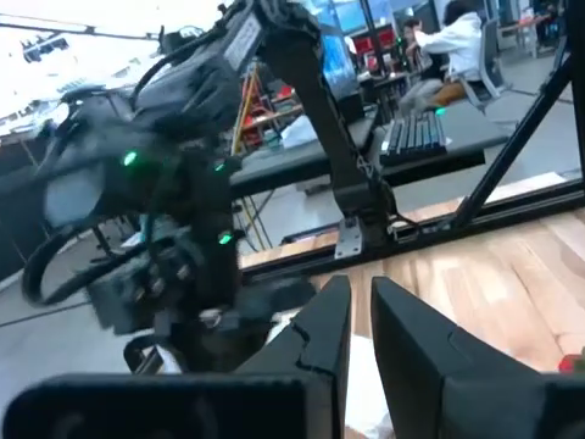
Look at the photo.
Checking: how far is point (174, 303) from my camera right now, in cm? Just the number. 27.3
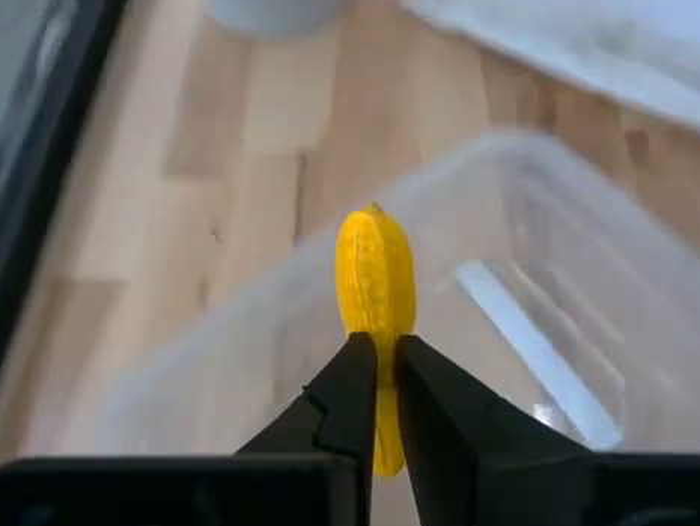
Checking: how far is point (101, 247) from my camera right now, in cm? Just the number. 23.3
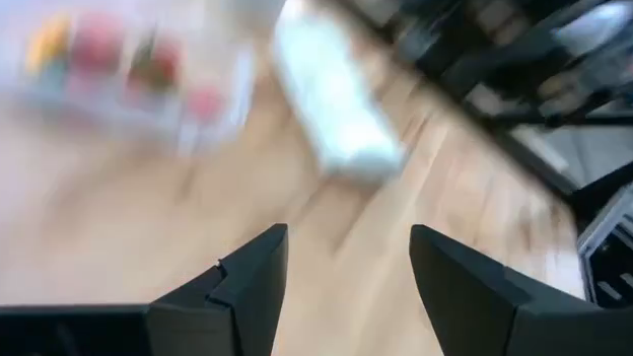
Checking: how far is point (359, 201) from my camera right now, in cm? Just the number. 34.0
